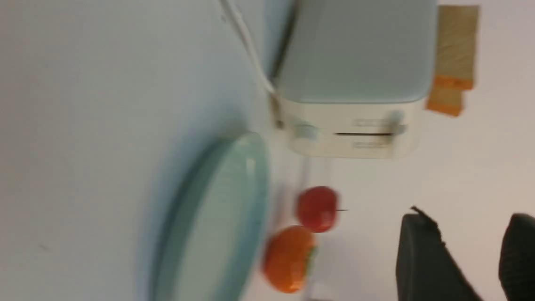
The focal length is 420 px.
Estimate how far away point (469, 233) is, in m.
0.86
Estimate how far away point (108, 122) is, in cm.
18.8
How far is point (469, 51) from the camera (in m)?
0.48
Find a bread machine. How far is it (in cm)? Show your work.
Pixel: (357, 37)
Edge pixels: (283, 56), (434, 62)
Apparent size = sqrt((434 - 283)^2 + (62 - 56)^2) = 151 px
True size ≈ 15.2 cm
Depth = focal length * true size / apparent size = 420 * 15.2 / 151 = 42.3 cm
